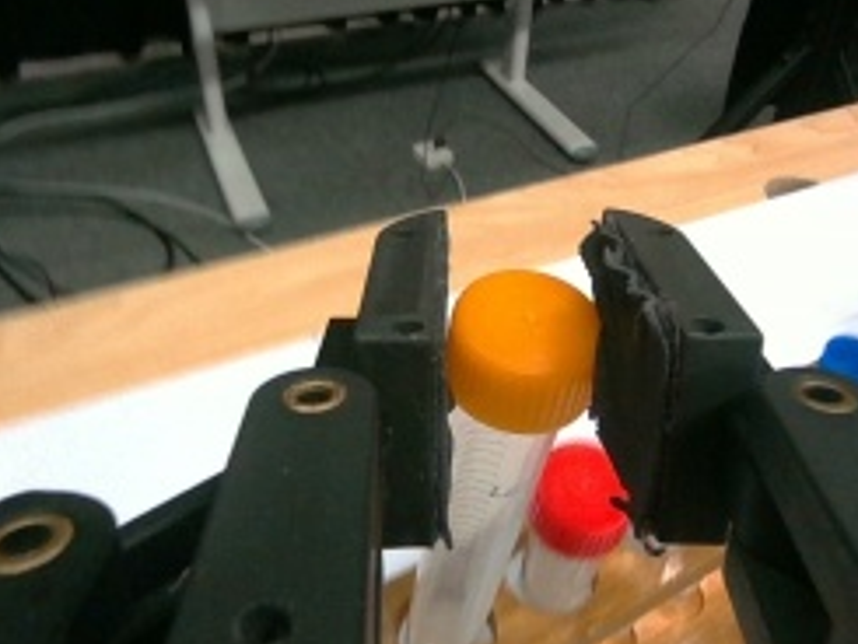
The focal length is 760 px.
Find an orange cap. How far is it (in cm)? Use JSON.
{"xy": [520, 337], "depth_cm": 9.2}
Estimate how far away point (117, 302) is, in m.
0.408
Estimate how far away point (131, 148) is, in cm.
167.9
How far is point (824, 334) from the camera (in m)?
0.383
